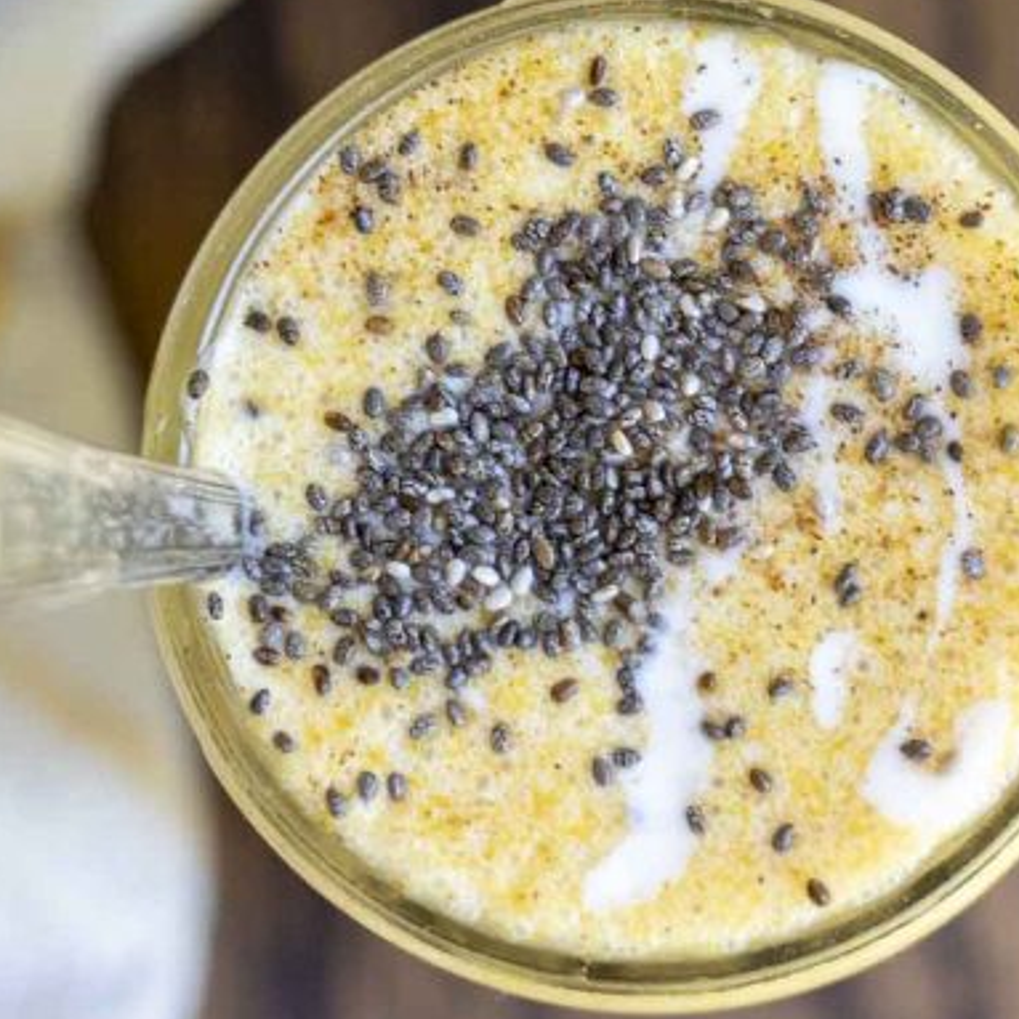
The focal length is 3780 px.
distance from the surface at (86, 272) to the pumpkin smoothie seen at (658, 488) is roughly 2 inches
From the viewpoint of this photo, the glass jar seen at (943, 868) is 12 inches away.
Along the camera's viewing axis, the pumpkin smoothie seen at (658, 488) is 12 inches out.
